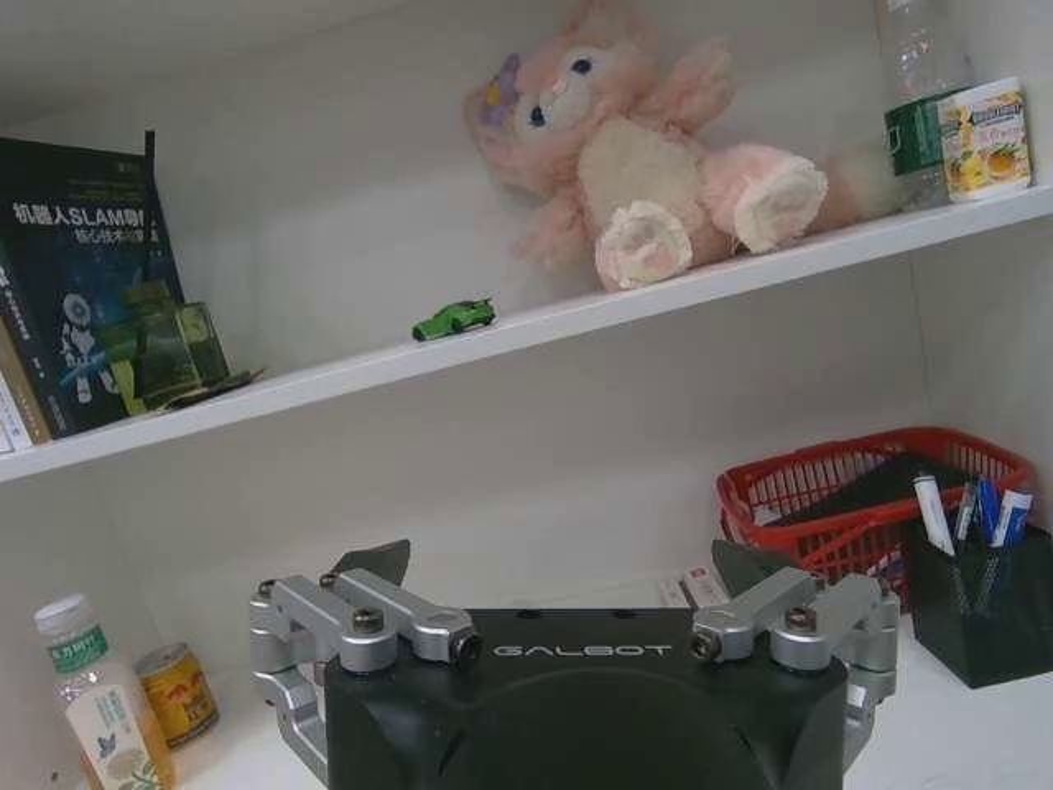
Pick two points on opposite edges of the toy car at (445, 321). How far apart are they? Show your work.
Real size ≈ 7.6 cm
Edge pixels: (412, 331), (495, 307)
Size in the image = √((495 - 412)² + (331 - 307)²) = 86 px
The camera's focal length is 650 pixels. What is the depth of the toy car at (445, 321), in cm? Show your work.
Distance from the camera = focal length × real size / size in the image = 650 × 7.6 / 86 = 57.4 cm
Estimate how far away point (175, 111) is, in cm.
67.2
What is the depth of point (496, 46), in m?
0.644
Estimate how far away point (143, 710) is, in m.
0.599
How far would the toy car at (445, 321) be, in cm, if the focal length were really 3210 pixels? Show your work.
Distance from the camera = focal length × real size / size in the image = 3210 × 7.6 / 86 = 283.7 cm
